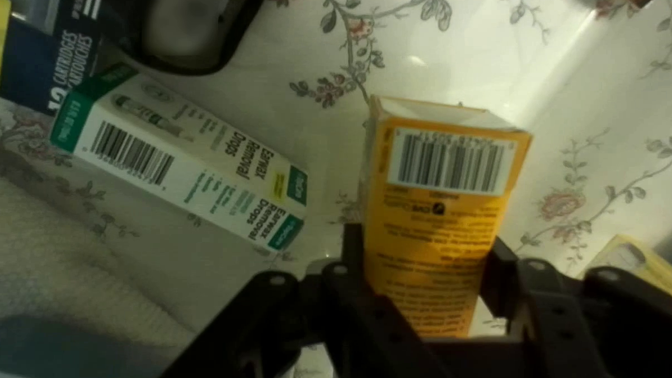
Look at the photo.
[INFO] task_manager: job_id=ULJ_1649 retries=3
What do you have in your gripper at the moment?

I'm holding an orange-yellow box with a barcode on it.

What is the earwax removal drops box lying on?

A white floral-patterned surface

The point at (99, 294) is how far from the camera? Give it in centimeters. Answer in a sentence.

The depth is 20.9 centimetres.

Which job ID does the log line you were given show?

ULJ_1649

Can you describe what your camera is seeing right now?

A black gripper is around an orange-yellow box with a barcode, above a floral-patterned surface where a green and white box of earwax removal drops, a dark cartridge pack and other items lie.

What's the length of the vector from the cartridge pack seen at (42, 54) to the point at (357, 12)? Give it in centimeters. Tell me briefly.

Approximately 13.5 centimetres.

